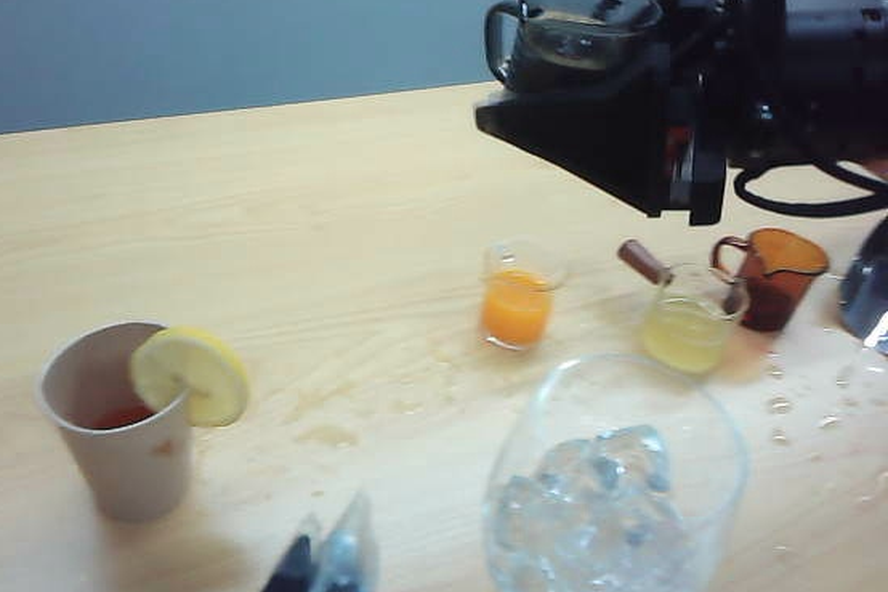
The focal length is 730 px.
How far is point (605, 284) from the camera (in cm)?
60.2
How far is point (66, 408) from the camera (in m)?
0.374
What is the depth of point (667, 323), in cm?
53.4
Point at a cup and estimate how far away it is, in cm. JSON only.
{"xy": [130, 450], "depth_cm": 35.3}
